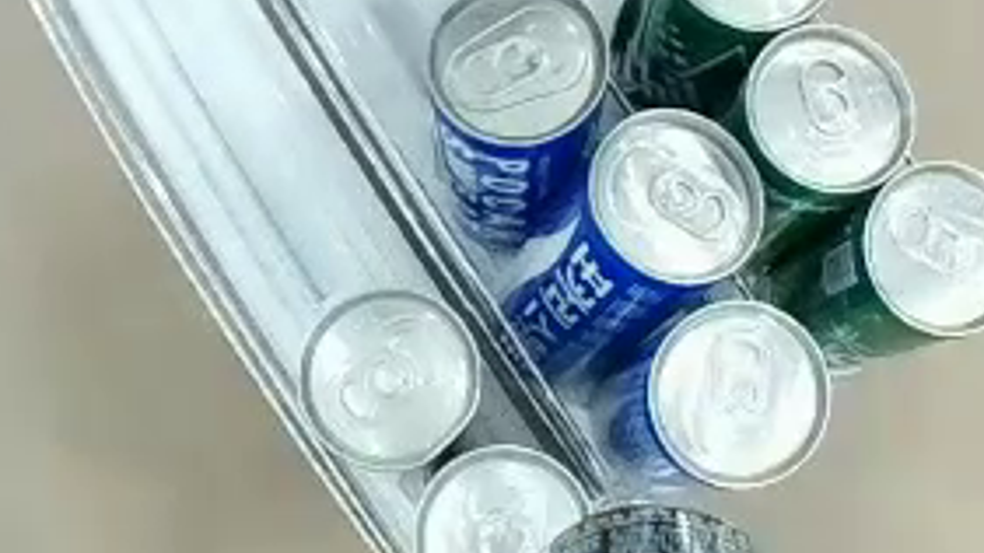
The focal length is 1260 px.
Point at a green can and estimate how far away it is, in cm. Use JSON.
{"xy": [926, 267], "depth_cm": 35.5}
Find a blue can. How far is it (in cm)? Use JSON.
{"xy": [670, 225], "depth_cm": 34.1}
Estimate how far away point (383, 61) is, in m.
0.464
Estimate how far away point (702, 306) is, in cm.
36.2
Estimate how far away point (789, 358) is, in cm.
34.6
